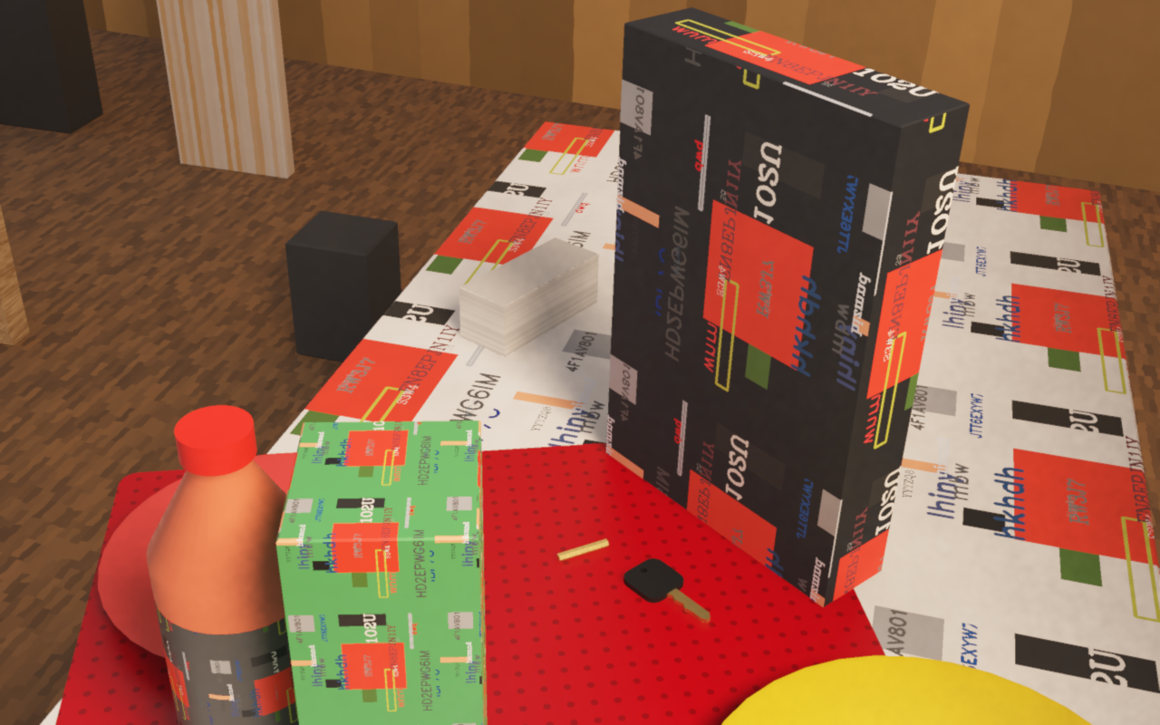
Give me the depth of the key near x=662, y=586. Give it in mm. Number only.
716
Let me check the distance from the block near x=528, y=295 to the key near x=662, y=586. Give it in mm. Number only.
281
depth of the bottle near x=223, y=579
Give it in mm. Number only.
509
Would the block near x=528, y=295 be more than 2300 millimetres from the camera in this shot? Answer yes or no.
no
